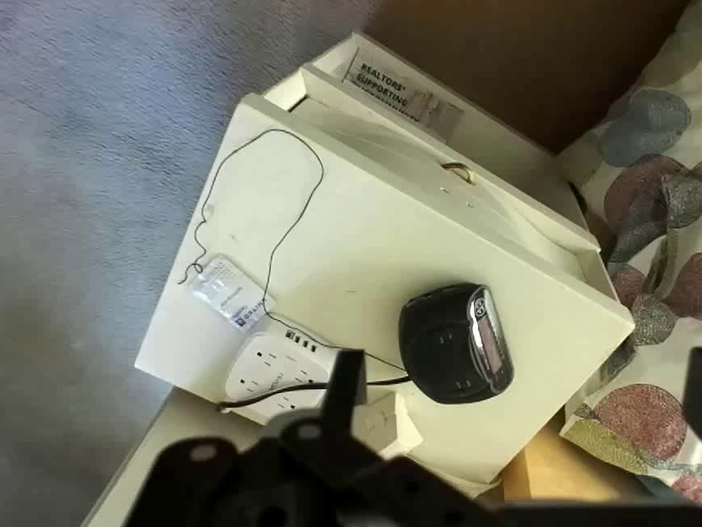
Looking at the small packet at 224,287 and the black clock radio at 455,354, which would measure shorter in length if you took a ruler to it?
Answer: The small packet
In this wrist-camera shot, is the black clock radio at 455,354 to the right or the left of the small packet at 224,287?
Answer: Right
